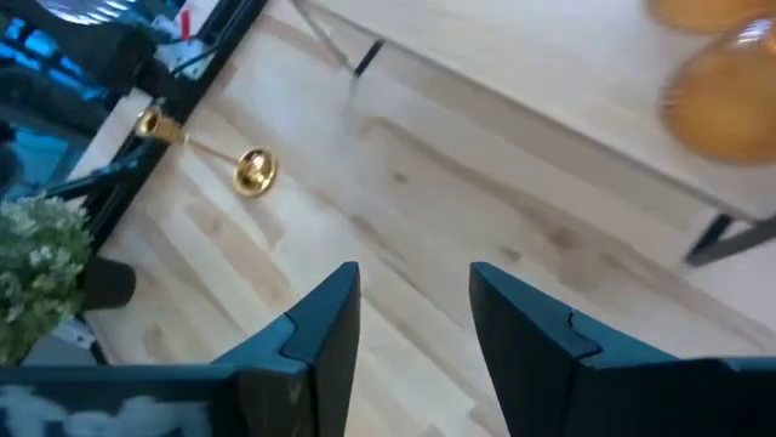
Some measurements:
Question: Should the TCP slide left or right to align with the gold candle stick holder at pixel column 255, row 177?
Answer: left

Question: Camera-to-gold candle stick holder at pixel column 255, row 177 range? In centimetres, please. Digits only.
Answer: 51.5

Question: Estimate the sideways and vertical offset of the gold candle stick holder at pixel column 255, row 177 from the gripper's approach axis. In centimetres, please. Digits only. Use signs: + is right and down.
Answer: (-18.3, 7.9)

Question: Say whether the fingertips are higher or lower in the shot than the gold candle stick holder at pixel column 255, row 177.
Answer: lower

